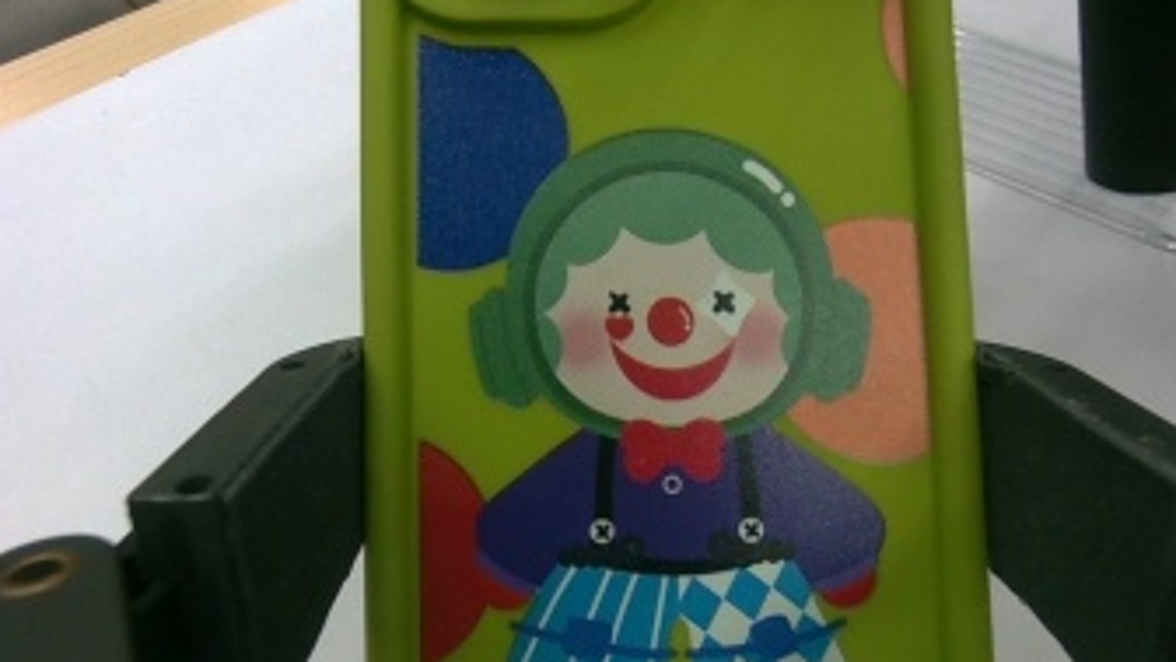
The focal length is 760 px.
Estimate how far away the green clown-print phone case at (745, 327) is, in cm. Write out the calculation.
True size ≈ 7.4 cm
Opposite edges: (365, 332), (967, 325)
Size in pixels = sqrt((967 - 365)^2 + (332 - 325)^2) = 602 px
Distance from the camera = focal length * true size / size in pixels = 760 * 7.4 / 602 = 9.3 cm
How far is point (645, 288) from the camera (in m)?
0.093
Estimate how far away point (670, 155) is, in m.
0.093
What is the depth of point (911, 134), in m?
0.095
